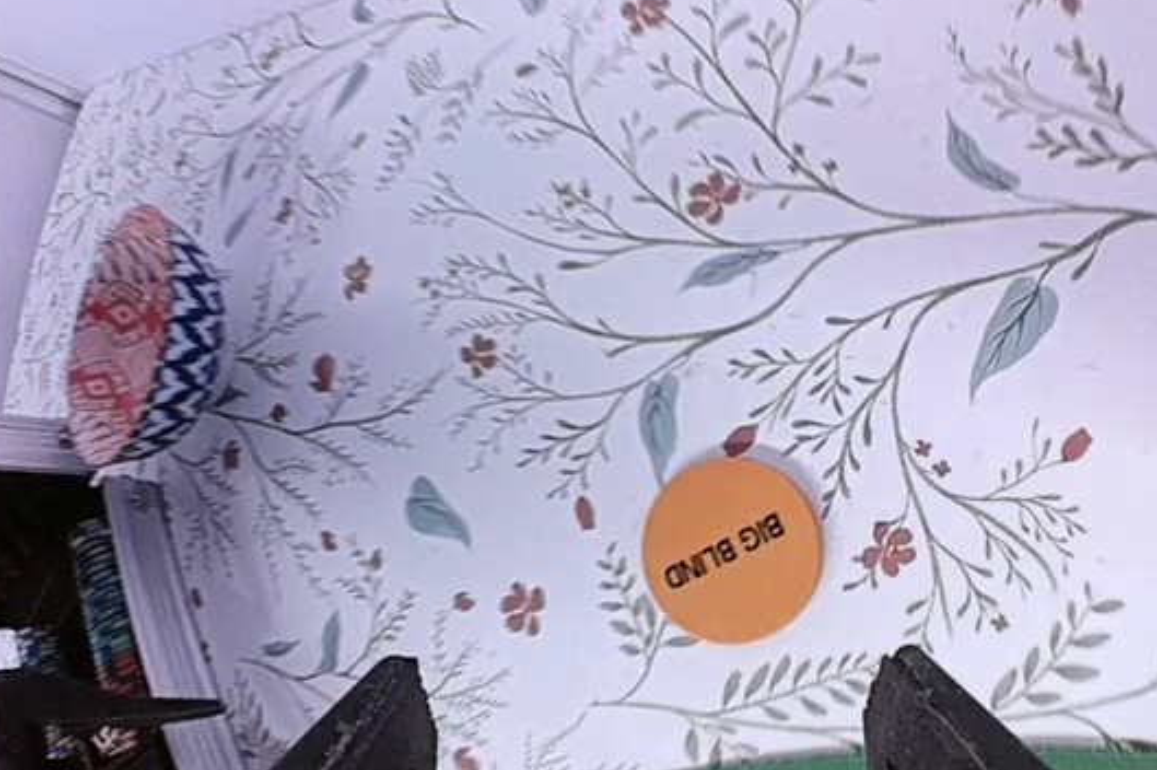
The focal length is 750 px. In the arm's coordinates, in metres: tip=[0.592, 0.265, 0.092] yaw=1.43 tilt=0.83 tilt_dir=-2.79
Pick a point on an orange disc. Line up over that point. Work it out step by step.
Orange disc: at (731, 545)
Spot straight below the gripper: (817, 607)
Offset right in the picture ≈ -0.021 m
Offset up in the picture ≈ 0.016 m
Picture right, in the arm's axes = (cos(yaw), sin(yaw)) = (cos(1.43), sin(1.43)) = (0.140, 0.990)
Picture up, in the arm's axes = (-sin(yaw), cos(yaw)) = (-0.990, 0.140)
Move = offset right × picture right + offset up × picture up = -0.021 × (0.140, 0.990) + 0.016 × (-0.990, 0.140) = (-0.019, -0.019) m
New position = tip + move = (0.592, 0.265) + (-0.019, -0.019) = (0.573, 0.246) m
Distance to move = √((-0.019)² + (-0.019)²) = 0.027 m
Lined up before the move (within 0.02 m)? 0.027 ≥ 0.02, so no
